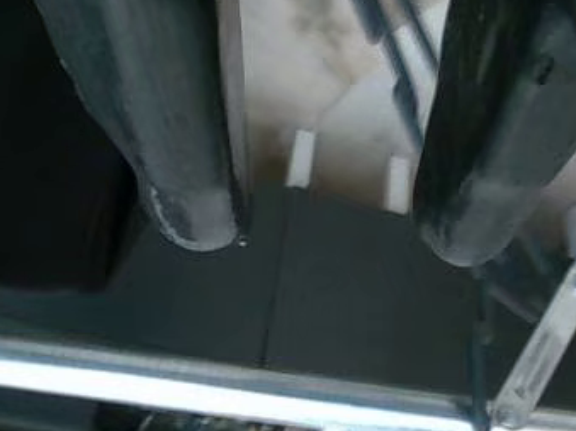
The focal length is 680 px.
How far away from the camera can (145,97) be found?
0.066 m

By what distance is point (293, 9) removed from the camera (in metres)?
1.074

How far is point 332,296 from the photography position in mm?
914

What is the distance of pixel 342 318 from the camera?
2.947 ft

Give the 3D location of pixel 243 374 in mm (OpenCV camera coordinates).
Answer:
(-18, 64, 268)

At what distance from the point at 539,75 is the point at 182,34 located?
0.107ft

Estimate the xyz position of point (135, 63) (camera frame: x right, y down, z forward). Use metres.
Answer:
(-0.014, -0.014, 0.063)

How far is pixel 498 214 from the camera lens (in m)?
0.083

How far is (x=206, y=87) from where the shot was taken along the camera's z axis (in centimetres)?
6.7

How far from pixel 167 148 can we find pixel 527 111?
0.036 m

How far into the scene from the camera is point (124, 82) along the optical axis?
6.5 centimetres

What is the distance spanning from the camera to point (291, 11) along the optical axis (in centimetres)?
107.8

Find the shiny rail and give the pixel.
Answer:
[121,367]

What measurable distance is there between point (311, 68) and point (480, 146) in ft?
3.682
